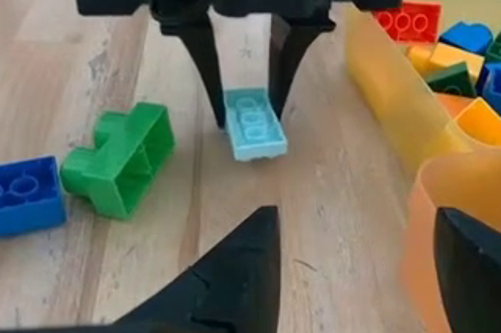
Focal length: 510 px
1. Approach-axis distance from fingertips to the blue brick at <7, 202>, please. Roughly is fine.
12 centimetres
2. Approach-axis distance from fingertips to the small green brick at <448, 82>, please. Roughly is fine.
26 centimetres
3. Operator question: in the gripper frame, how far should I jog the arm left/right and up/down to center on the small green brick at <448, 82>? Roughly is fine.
right 8 centimetres, then down 3 centimetres
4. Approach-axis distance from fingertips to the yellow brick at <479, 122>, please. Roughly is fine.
18 centimetres
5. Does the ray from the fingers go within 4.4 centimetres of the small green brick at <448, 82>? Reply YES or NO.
NO
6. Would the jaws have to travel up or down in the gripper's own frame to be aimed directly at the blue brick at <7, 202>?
down
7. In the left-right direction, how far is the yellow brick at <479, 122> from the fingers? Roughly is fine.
right 8 centimetres
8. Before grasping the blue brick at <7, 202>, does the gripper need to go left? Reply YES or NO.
YES
